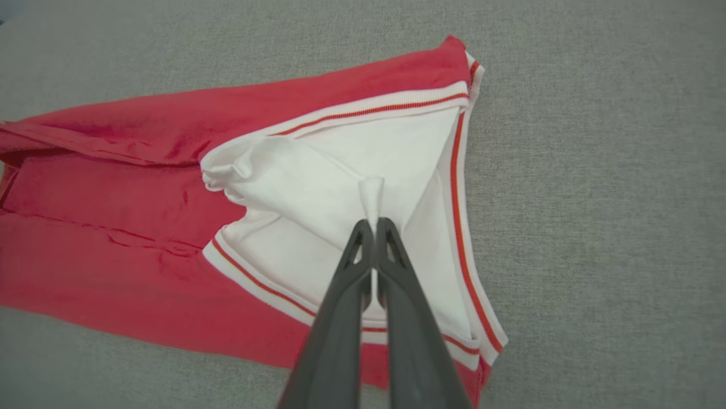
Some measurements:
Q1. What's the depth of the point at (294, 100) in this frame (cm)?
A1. 18.3 cm.

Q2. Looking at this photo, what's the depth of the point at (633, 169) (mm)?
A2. 148 mm.

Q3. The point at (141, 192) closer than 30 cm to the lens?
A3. Yes.

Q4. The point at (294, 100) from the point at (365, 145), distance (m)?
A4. 0.067 m.

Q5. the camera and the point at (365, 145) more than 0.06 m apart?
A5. Yes.

